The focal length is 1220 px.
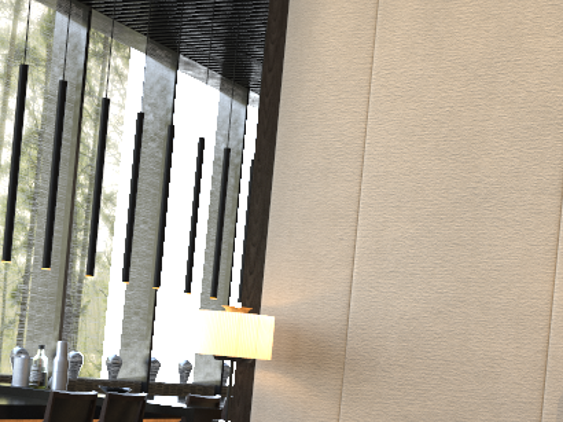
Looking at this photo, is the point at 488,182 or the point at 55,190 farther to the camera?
the point at 55,190

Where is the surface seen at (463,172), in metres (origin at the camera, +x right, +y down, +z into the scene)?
(0.84, -0.17, 5.81)

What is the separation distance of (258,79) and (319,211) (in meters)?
6.73

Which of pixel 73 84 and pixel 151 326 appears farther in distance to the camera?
pixel 151 326

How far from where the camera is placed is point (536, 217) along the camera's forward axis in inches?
222

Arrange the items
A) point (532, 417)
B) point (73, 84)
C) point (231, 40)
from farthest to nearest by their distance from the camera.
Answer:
point (231, 40) > point (73, 84) > point (532, 417)

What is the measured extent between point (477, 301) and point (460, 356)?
10.4 inches

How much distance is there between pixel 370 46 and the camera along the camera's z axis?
611 centimetres

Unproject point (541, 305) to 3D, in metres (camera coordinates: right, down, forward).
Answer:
(1.16, 0.43, 5.56)

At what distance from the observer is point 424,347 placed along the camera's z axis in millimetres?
5754

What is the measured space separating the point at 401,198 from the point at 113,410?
8.18 ft

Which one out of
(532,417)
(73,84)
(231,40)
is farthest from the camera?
(231,40)

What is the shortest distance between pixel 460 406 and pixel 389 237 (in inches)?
34.5

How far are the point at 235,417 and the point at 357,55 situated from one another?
6.18ft

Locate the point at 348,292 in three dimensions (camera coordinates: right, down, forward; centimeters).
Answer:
(32, 40, 596)

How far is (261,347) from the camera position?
573 centimetres

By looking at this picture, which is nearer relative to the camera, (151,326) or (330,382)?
(330,382)

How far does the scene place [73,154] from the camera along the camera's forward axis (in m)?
10.3

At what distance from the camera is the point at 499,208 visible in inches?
225

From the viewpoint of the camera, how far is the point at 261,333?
18.8 ft

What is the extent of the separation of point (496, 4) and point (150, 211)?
6297 mm

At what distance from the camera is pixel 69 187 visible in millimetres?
10295

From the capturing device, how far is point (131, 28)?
36.2ft
